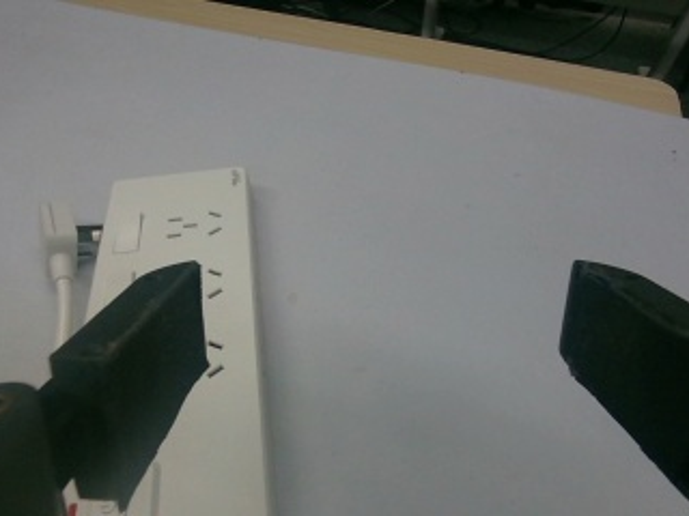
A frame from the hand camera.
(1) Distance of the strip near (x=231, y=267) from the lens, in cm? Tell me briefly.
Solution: The depth of the strip near (x=231, y=267) is 25.5 cm.
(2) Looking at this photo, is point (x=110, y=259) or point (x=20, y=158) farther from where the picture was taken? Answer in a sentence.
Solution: Between point (x=110, y=259) and point (x=20, y=158), the greater distance from the camera belongs to point (x=20, y=158).
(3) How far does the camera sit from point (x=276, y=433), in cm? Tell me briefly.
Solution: Point (x=276, y=433) has a depth from the camera of 22.4 cm.
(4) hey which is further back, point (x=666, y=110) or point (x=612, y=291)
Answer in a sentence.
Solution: In terms of distance to the camera, between point (x=666, y=110) and point (x=612, y=291) the larger belongs to point (x=666, y=110).
